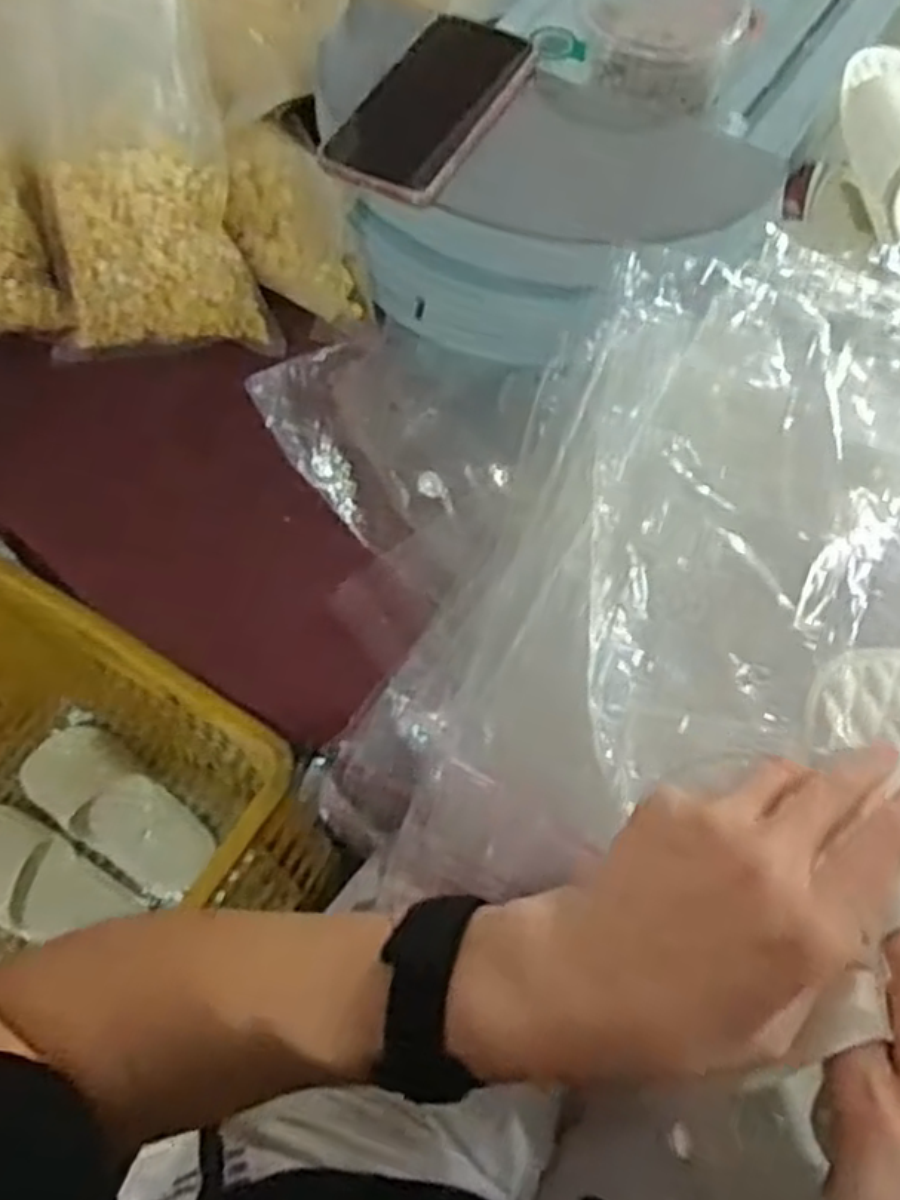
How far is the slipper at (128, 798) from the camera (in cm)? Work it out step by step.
Opposite edges: (40, 742), (198, 879)
Physical size parallel to the image plane: about 24.1 cm
Apparent size = sqrt((198 - 40)^2 + (879 - 742)^2) = 209 px
Focal length: about 980 px
Distance from the camera = focal length * physical size / apparent size = 980 * 24.1 / 209 = 113.0 cm
